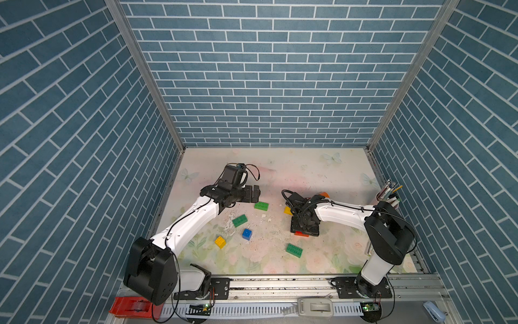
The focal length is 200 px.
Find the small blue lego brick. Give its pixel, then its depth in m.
(247, 234), 0.856 m
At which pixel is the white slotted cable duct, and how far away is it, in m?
(251, 309), 0.716 m
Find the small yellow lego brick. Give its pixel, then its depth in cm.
(221, 242), 83.3 cm
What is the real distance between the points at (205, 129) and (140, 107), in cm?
35.3
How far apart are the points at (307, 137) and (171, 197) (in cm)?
83.8
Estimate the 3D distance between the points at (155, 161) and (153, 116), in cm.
22.4
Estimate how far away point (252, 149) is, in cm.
124.9
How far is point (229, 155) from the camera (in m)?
1.210
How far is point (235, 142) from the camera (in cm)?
124.8
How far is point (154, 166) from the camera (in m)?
0.982
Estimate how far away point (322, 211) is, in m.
0.617
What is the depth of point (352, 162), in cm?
118.2
